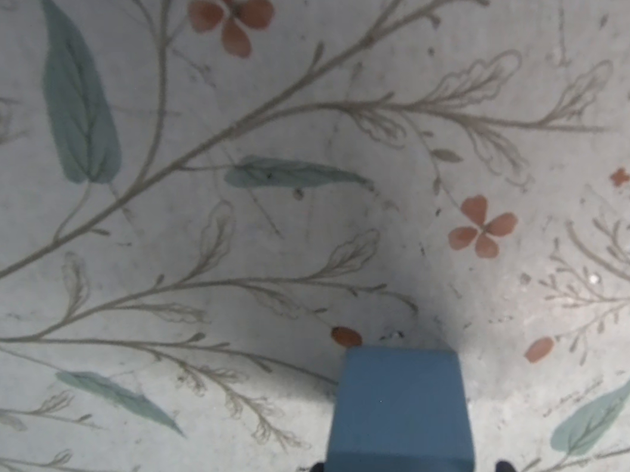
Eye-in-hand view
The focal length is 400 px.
Tell me the distance between the camera and the light blue cube near (398, 452). Use millimetres.
75
How far away does the surface at (518, 412) sit from the point where this was shot (millimetres)?
101
The surface at (485, 52) — depth (millimetres)?
72
How far does the light blue cube near (398, 452) sit from the worktop near (455, 115) (millimetres)?
63
Identify whichever of the surface at (106, 468) and the surface at (33, 50) lies farther from the camera.
surface at (106, 468)
Estimate depth: the worktop near (455, 115). Use millimetres.
77
i need the depth for the surface at (367, 141)
Use millimetres.
83
